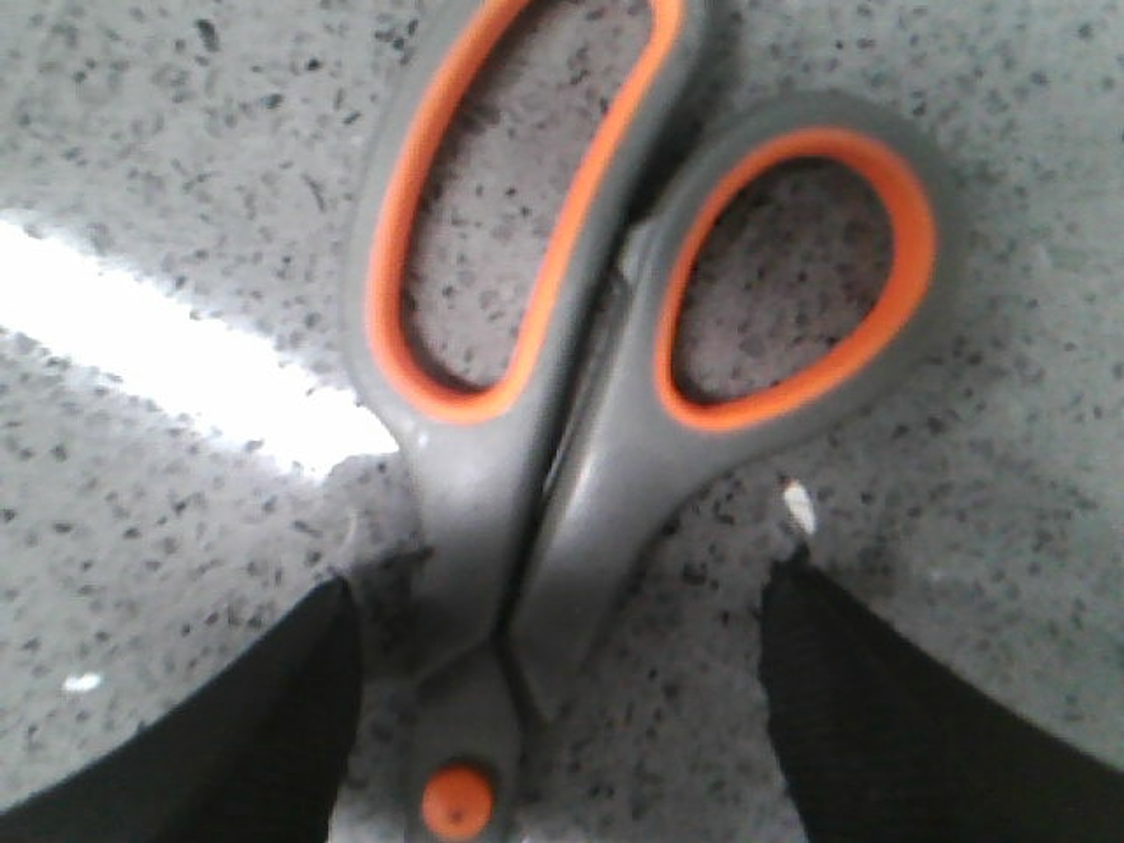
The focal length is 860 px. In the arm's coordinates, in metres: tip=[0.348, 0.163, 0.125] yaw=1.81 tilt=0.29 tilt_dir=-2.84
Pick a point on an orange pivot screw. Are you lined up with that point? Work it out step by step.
Orange pivot screw: at (453, 799)
Going straight down, the gripper lands at: (573, 630)
Gap right in the picture ≈ -0.017 m
Gap up in the picture ≈ -0.025 m
Picture right, in the arm's axes = (cos(yaw), sin(yaw)) = (cos(1.81), sin(1.81)) = (-0.237, 0.972)
Picture up, in the arm's axes = (-sin(yaw), cos(yaw)) = (-0.972, -0.237)
Move = gap right × picture right + gap up × picture up = -0.017 × (-0.237, 0.972) + (-0.025) × (-0.972, -0.237) = (0.028, -0.011) m
Target = tip + move = (0.348, 0.163) + (0.028, -0.011) = (0.376, 0.152) m
Length of the move = √(0.028² + (-0.011)²) = 0.030 m
Lined up (within 0.02 m)? 0.030 ≥ 0.02, so no
